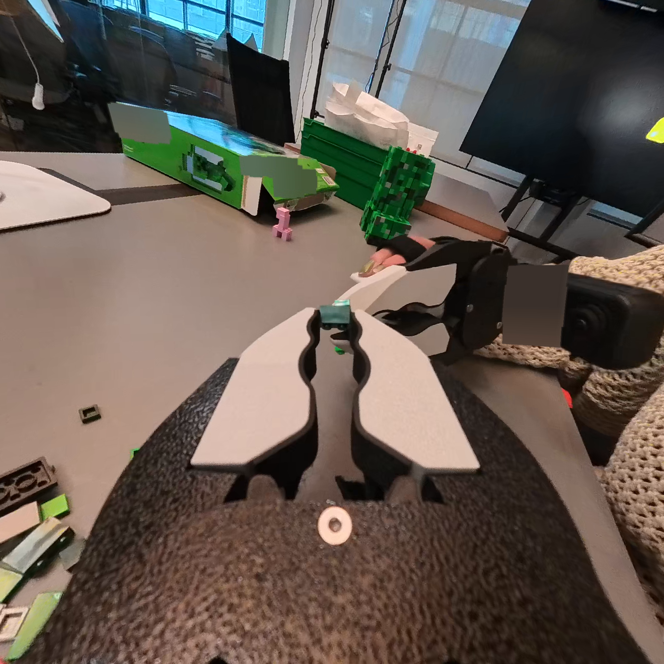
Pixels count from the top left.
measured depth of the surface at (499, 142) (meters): 2.26
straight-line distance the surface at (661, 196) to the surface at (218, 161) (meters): 3.18
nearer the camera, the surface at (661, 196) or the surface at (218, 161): surface at (218, 161)
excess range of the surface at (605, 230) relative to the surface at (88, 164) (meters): 2.83
